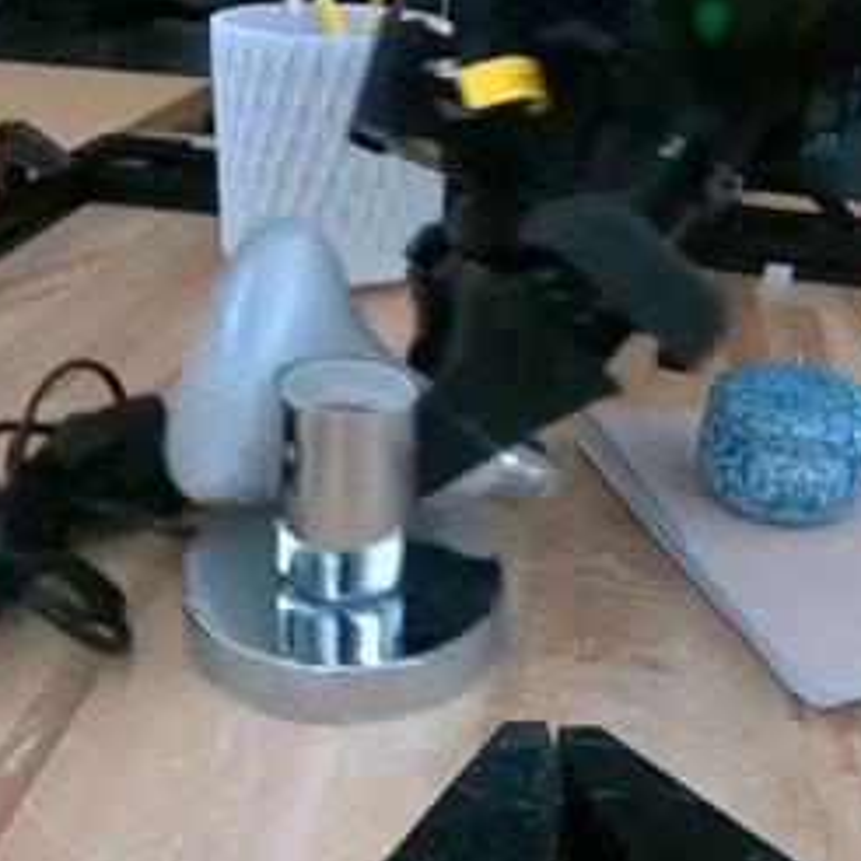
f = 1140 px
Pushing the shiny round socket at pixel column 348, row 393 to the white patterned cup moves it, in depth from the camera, farther
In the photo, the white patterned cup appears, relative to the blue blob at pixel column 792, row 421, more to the left.
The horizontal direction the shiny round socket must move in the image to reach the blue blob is right.
